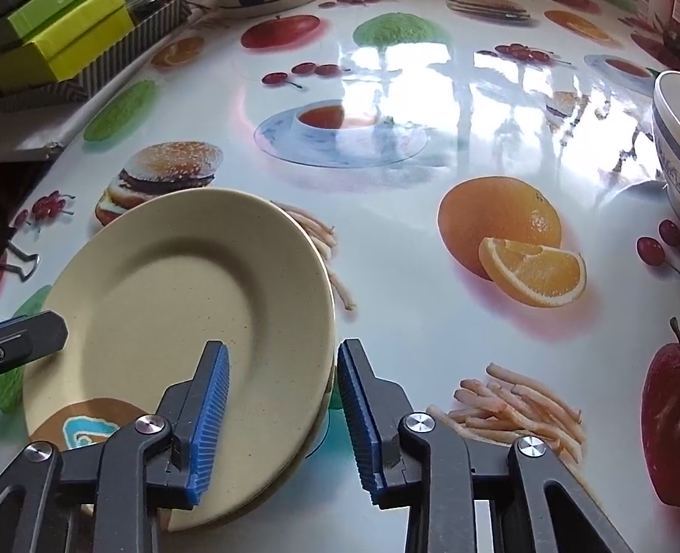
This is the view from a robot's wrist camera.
1. The surface at 352,465 or the surface at 153,183: which one is nearer the camera?
The surface at 352,465.
2. Distance from camera to the surface at 87,252: does it exceed 10 inches?
Nope.
3. What is the distance between the surface at 597,233 and the surface at 384,357, measured point to point? No need to be exact.
5 inches.
4. For the surface at 21,231 and the surface at 597,233, which is farther from the camera?
The surface at 21,231.
5. Say which is nearer to the lens: the surface at 384,357 or the surface at 445,229.
The surface at 384,357.
6. For the log: distance between the surface at 21,231 and the surface at 153,183? No need to be exact.
6 inches.
7. In the actual world, the surface at 352,465 is how far from the surface at 445,229? No need to be exact.
4 inches.
